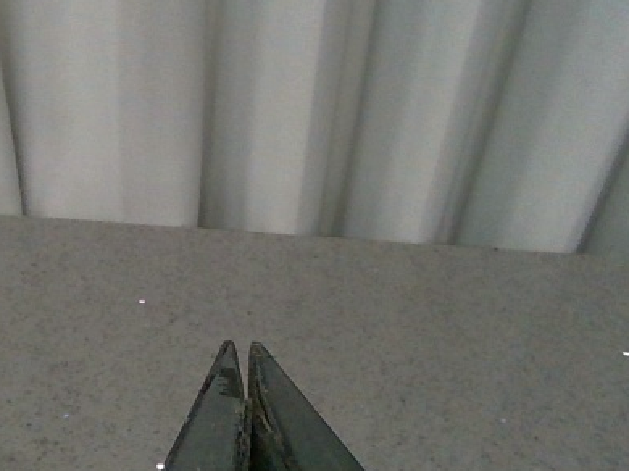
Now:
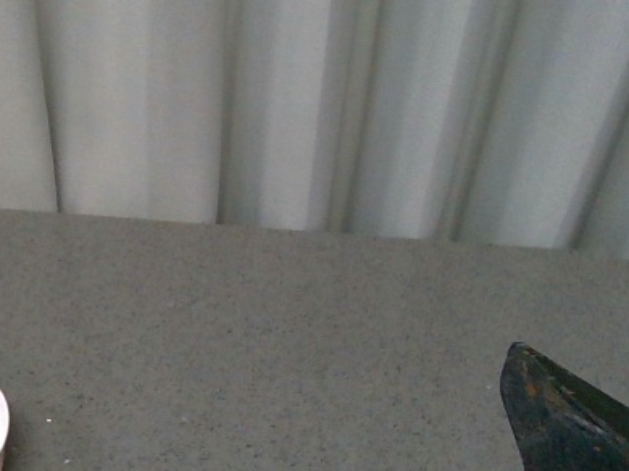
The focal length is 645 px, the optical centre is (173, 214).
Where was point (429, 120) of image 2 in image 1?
[433, 114]
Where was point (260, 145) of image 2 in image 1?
[246, 142]
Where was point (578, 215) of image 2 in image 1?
[589, 216]
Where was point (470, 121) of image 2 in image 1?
[476, 115]
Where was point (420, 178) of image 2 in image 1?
[421, 177]
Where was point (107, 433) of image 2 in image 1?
out of view
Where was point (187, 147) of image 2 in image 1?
[165, 144]
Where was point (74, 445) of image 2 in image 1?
out of view
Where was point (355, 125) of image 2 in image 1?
[350, 118]
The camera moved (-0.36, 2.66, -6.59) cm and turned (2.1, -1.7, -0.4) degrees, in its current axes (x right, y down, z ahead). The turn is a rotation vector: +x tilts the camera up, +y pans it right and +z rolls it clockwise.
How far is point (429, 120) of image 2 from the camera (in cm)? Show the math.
Match in image 1: (433, 114)
Lens distortion: small
Corrected for the turn = (433, 114) rotated by (-2.1, 1.7, 0.4) degrees = (455, 139)
Shift in x = 455 - 429 = 26 px
Pixels from centre = 455 - 173 = 282 px
Depth = (focal length * move right - pixels from centre * move ahead) / shift = (645 * (-0.36) - 282 * (-6.59)) / 26 = (-232.2 - (-1858.38)) / 26 = 1626.18 / 26 = 62.5 cm
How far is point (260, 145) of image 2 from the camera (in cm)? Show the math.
Match in image 1: (246, 142)
Lens distortion: small
Corrected for the turn = (246, 142) rotated by (-2.1, 1.7, 0.4) degrees = (266, 166)
Shift in y = 166 - 145 = 21 px
Pixels from centre = 166 - 214 = -48 px
Depth = (focal length * move down - pixels from centre * move ahead) / shift = (645 * 2.66 - (-48) * (-6.59)) / 21 = (1715.7 - 316.32) / 21 = 1399.38 / 21 = 66.6 cm
